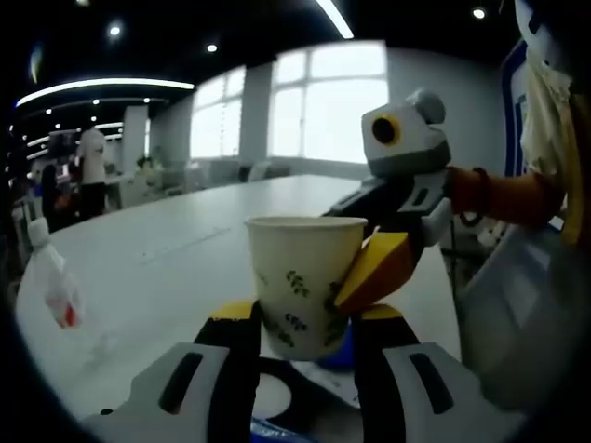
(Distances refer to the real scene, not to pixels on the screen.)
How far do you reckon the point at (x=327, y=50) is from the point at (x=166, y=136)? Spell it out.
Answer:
Four hundred seventy-one centimetres
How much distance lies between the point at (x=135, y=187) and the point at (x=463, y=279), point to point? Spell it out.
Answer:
Four hundred five centimetres
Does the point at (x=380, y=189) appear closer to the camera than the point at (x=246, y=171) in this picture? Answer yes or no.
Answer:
Yes
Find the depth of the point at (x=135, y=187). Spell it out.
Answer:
Two hundred twelve centimetres
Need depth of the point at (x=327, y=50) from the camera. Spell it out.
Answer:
One hundred ninety-two centimetres
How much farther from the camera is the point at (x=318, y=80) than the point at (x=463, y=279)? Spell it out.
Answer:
Eighty-seven centimetres
